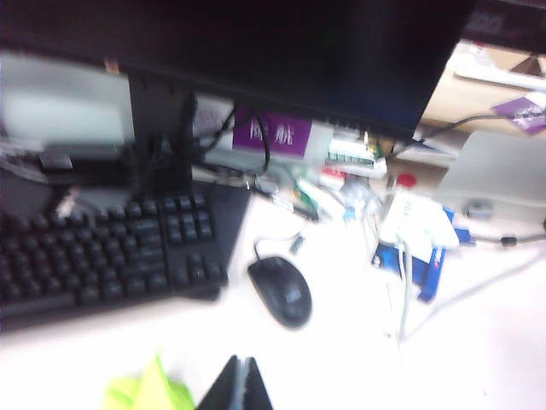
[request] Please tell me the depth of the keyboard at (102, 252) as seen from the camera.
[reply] Around 46.6 centimeters
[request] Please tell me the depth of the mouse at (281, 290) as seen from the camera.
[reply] Around 48.2 centimeters
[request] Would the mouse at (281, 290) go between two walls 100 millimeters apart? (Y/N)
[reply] Y
